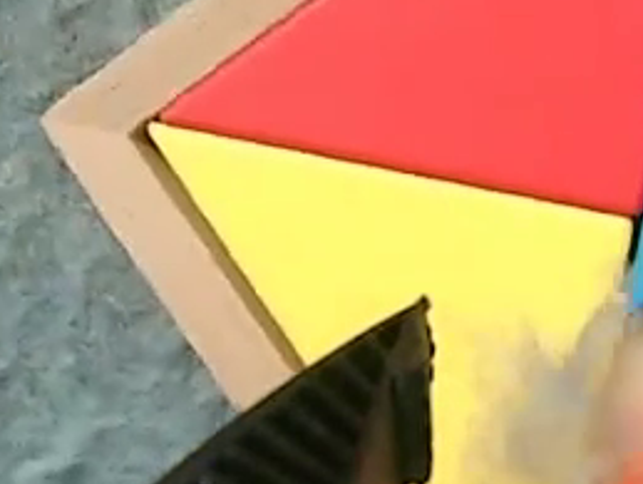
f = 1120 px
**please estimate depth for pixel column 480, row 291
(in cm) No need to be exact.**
15

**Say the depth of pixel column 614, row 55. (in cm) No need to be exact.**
14

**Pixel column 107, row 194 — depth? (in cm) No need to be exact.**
16

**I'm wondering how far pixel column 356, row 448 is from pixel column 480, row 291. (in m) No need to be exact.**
0.05

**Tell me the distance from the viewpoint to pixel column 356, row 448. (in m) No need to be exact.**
0.11

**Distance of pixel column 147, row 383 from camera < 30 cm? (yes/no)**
yes

